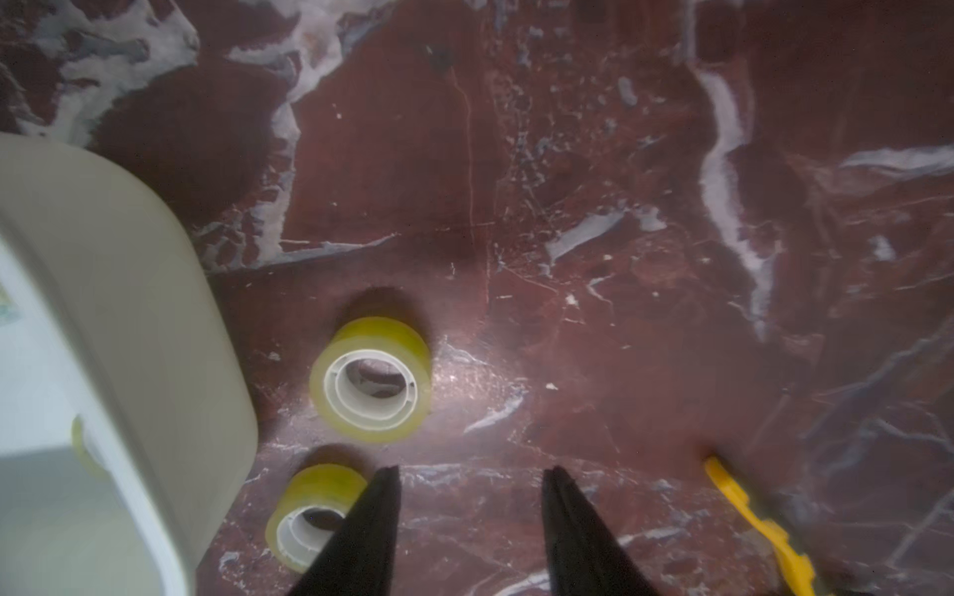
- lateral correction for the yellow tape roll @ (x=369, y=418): Left
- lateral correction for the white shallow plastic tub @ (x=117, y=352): Left
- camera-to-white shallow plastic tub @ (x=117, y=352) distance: 8.2 cm
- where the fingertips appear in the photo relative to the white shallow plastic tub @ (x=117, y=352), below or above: Below
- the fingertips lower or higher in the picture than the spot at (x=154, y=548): Higher
